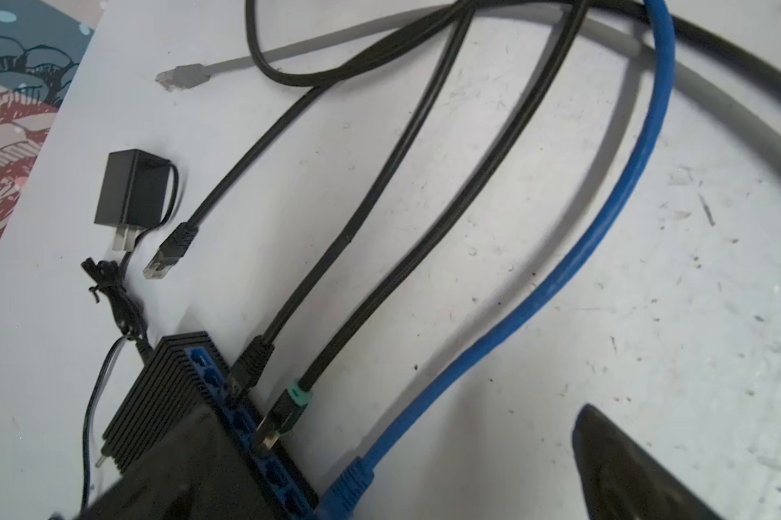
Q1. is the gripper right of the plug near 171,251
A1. Yes.

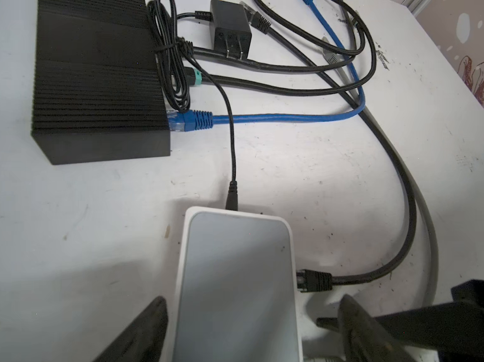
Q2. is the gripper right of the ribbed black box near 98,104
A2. Yes.

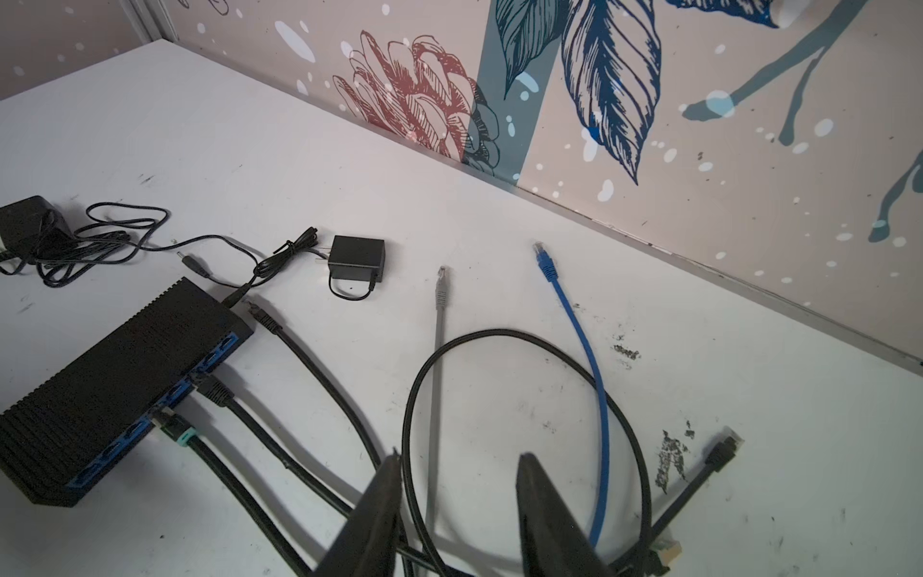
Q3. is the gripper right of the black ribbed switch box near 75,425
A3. Yes.

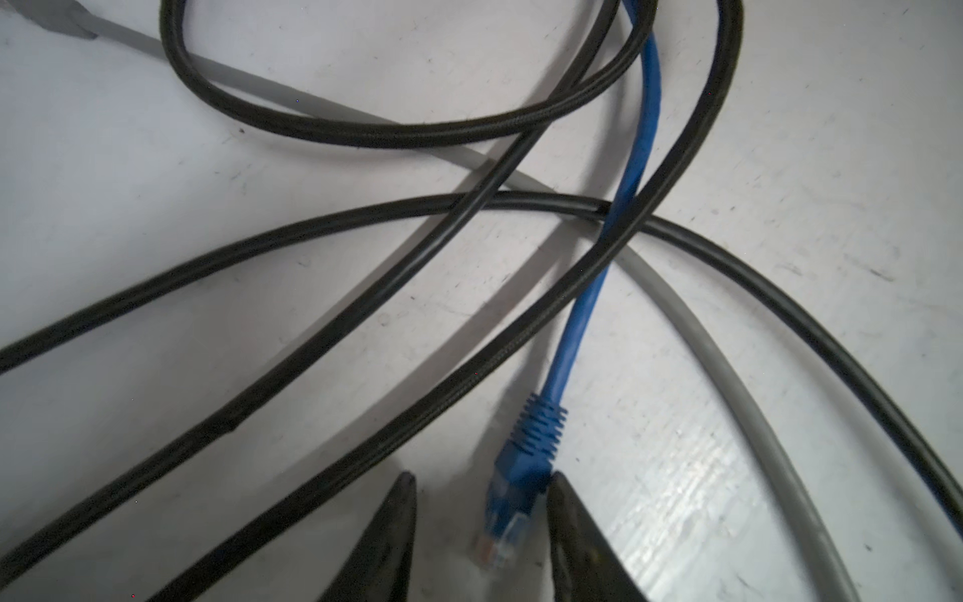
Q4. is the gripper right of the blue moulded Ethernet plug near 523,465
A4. No.

